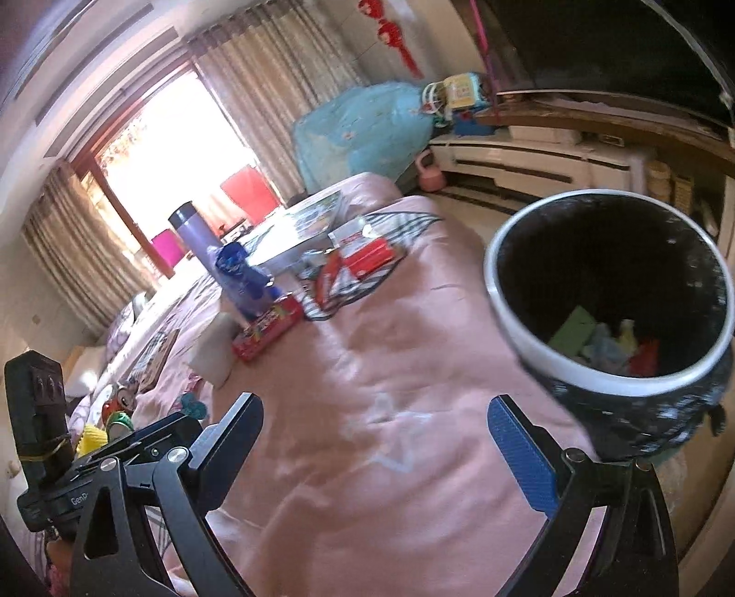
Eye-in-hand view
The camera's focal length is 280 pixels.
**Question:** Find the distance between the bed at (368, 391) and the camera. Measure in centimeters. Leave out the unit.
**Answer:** 19

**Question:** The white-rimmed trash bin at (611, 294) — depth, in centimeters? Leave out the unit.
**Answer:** 21

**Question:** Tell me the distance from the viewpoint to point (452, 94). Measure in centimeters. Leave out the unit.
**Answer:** 108

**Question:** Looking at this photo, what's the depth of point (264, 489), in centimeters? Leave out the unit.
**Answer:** 17

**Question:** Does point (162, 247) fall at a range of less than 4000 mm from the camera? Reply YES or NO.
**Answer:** YES

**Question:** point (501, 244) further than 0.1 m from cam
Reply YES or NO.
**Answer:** YES

